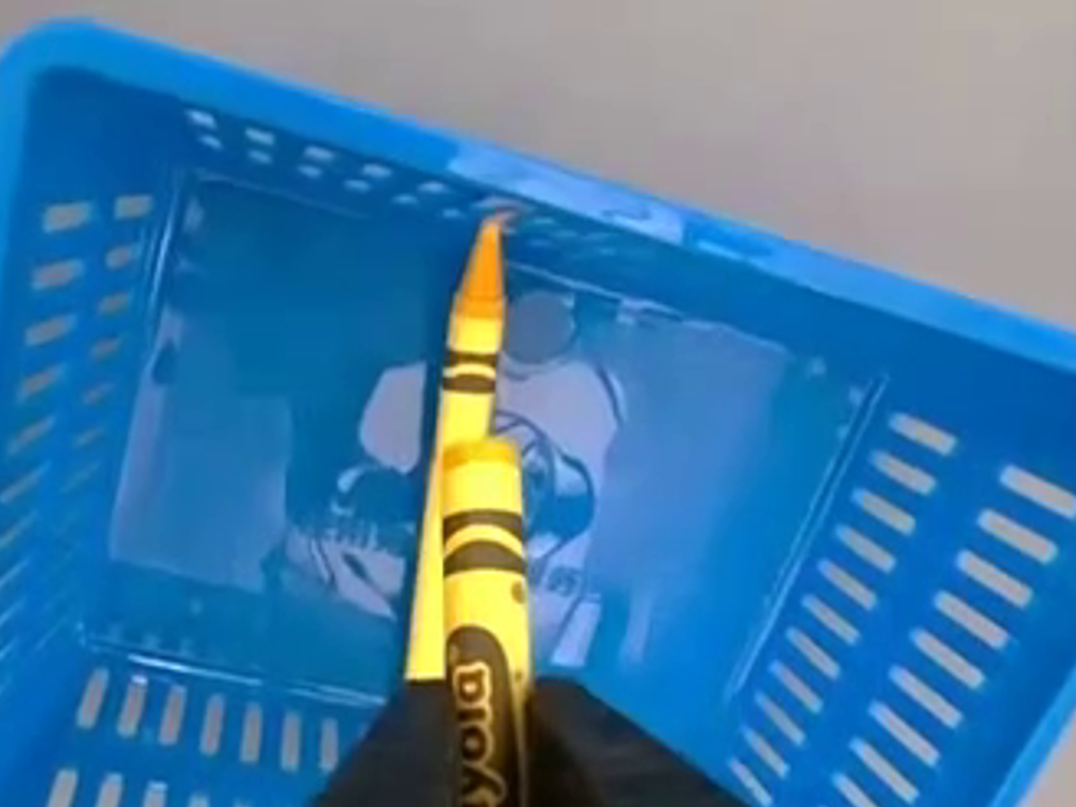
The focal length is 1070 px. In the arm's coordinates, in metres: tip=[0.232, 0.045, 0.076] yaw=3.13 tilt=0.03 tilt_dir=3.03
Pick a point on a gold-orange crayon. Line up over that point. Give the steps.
Gold-orange crayon: at (464, 647)
Where the gripper would land: (442, 506)
Offset right in the image ≈ -0.004 m
Offset up in the image ≈ 0.012 m (measured parallel to the ground, though from here the point appears below the landing spot)
Image right, in the arm's axes = (cos(yaw), sin(yaw)) = (cos(3.13), sin(3.13)) = (-1.000, 0.012)
Image up, in the arm's axes = (-sin(yaw), cos(yaw)) = (-0.012, -1.000)
Move = offset right × image right + offset up × image up = -0.004 × (-1.000, 0.012) + 0.012 × (-0.012, -1.000) = (0.004, -0.012) m
Target = tip + move = (0.232, 0.045) + (0.004, -0.012) = (0.236, 0.033) m
Length of the move = √(0.004² + (-0.012)²) = 0.013 m
Lined up before moving (within 0.02 m)? 0.013 < 0.02, so yes
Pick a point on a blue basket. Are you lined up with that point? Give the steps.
Blue basket: at (982, 536)
Where the gripper would land: (442, 506)
Offset right in the image ≈ 0.079 m
Offset up in the image ≈ 0.004 m
Image right, in the arm's axes = (cos(yaw), sin(yaw)) = (cos(3.13), sin(3.13)) = (-1.000, 0.012)
Image up, in the arm's axes = (-sin(yaw), cos(yaw)) = (-0.012, -1.000)
Move = offset right × image right + offset up × image up = 0.079 × (-1.000, 0.012) + 0.004 × (-0.012, -1.000) = (-0.079, -0.003) m
Target = tip + move = (0.232, 0.045) + (-0.079, -0.003) = (0.153, 0.042) m
Length of the move = √((-0.079)² + (-0.003)²) = 0.079 m
Lined up (within 0.02 m)? 0.079 ≥ 0.02, so no
